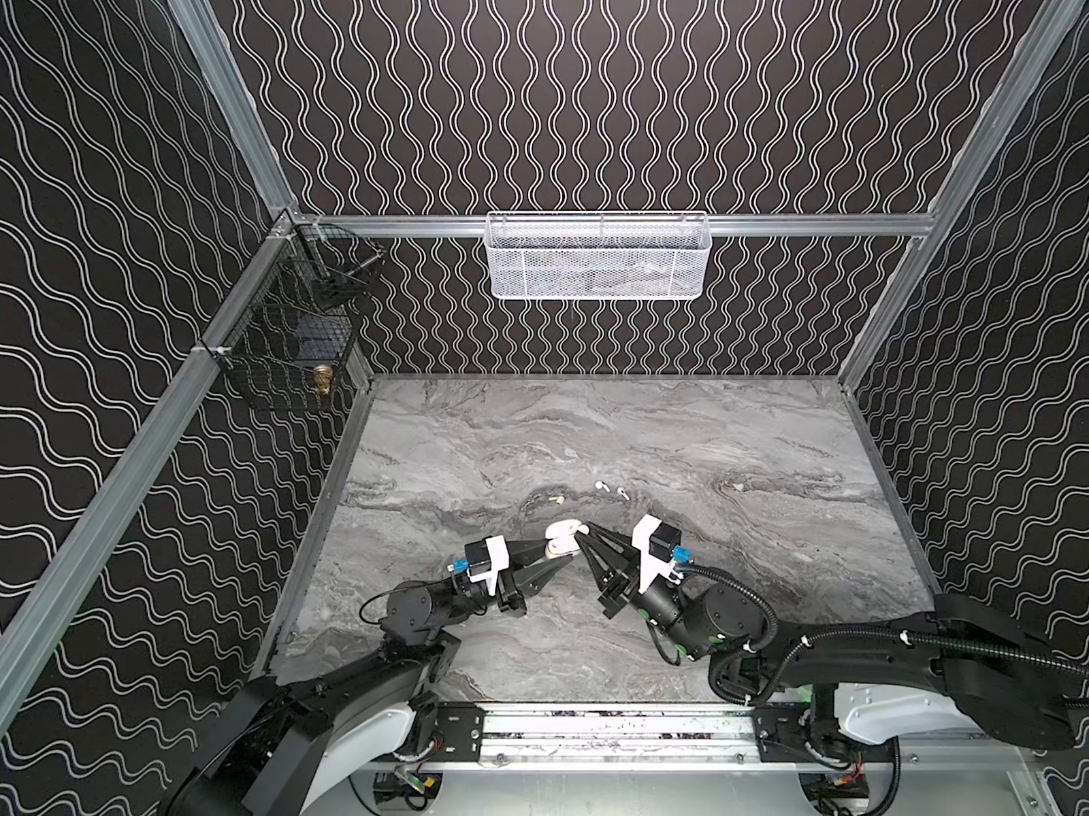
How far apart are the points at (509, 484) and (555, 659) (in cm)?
35.4
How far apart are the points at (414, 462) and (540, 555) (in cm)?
49.2
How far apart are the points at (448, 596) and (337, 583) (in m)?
0.392
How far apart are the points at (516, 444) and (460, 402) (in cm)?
18.5
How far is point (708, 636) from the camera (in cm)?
53.3
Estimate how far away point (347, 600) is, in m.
0.897
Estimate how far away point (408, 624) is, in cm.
58.3
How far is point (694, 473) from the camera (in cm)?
106.3
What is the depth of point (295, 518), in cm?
98.3
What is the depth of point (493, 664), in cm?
82.6
